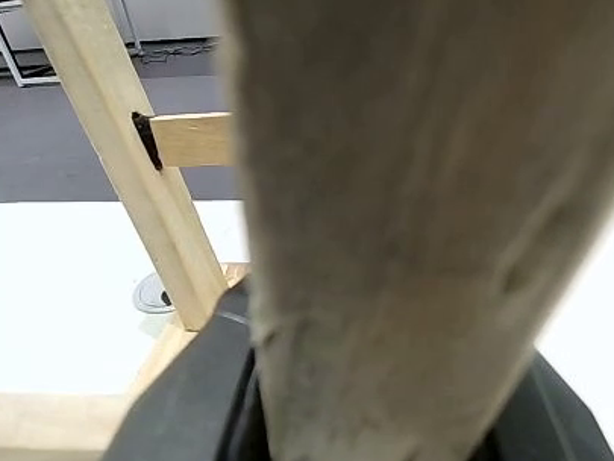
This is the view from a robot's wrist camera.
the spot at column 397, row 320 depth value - 2.8 in
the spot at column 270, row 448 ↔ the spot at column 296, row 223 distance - 1.4 in
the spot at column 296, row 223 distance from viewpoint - 3.0 in
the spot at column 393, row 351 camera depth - 2.8 in
